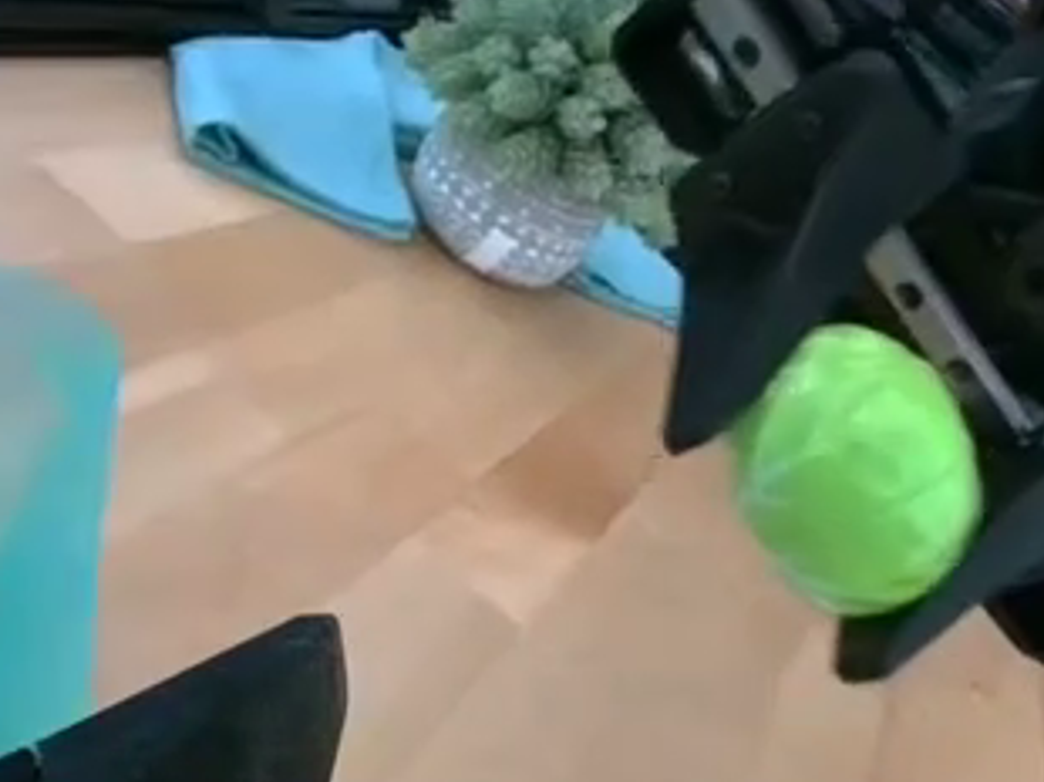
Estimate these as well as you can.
Width-wise, the green ball comes in at 4.4cm.
Relative to the camera, the blue cloth at (x=308, y=112) sits at a depth of 50.0cm.
